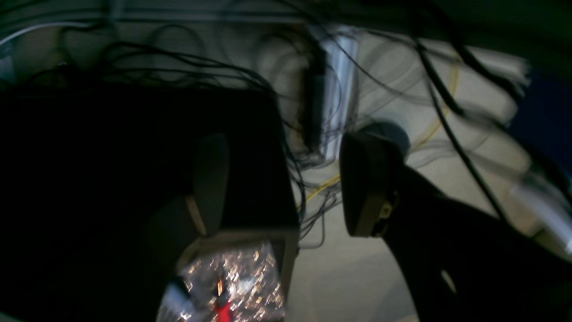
**what is distance between point column 182, row 23 and point column 329, row 35
Use centimeters. Answer in JSON.**
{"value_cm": 18.0}

**i need the depth for point column 196, row 74
Use centimeters. Answer in JSON.**
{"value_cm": 32.1}

**Does point column 97, row 52 sit beyond the 60 cm mark from the camera? Answer in JSON.**
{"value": false}

**Kindly provide the distance between point column 66, row 25 and point column 97, row 52. Use centimeters. Answer in JSON.**
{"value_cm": 3.8}

